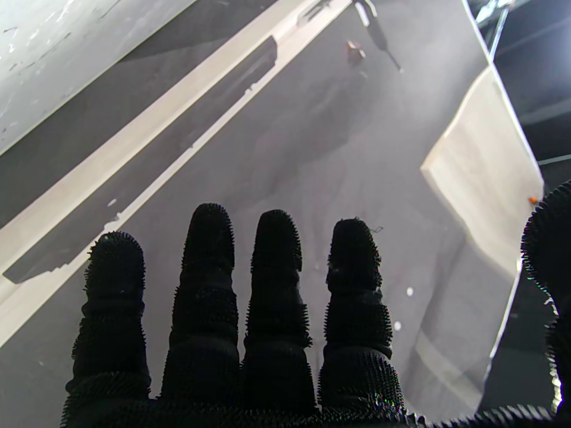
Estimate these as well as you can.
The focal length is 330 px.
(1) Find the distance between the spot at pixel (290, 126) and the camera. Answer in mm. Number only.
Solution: 648
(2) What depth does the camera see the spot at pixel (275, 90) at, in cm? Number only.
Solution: 63.3
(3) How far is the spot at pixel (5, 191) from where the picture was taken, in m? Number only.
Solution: 0.384
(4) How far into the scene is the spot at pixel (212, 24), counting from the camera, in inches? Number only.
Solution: 22.0
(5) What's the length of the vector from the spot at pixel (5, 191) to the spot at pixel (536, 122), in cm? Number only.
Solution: 400.8
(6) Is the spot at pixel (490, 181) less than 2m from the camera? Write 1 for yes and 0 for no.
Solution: 1
